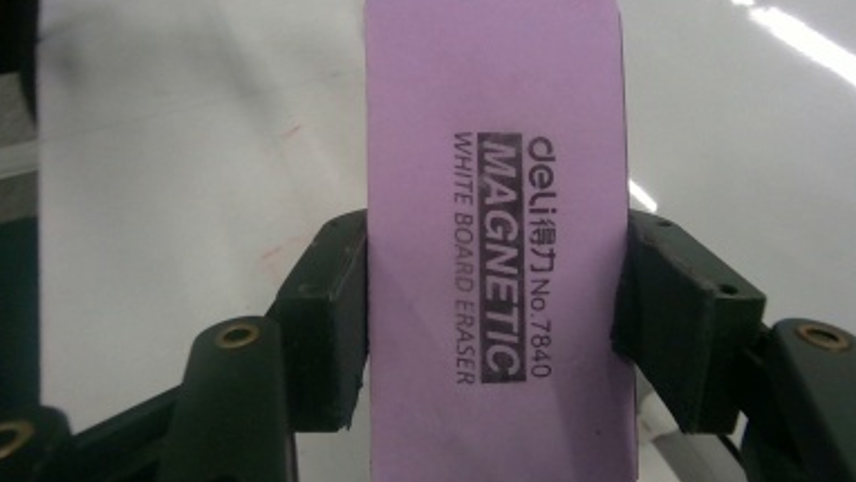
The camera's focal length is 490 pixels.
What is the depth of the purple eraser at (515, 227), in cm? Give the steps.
Physical span ≈ 4.9 cm
Edges: (370, 230), (624, 226)
Span in pixels = sqrt((624 - 370)^2 + (230 - 226)^2) = 254 px
Distance from the camera = focal length * physical span / span in pixels = 490 * 4.9 / 254 = 9.5 cm
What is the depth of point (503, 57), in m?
0.094
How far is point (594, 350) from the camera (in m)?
0.093
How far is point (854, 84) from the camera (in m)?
0.346
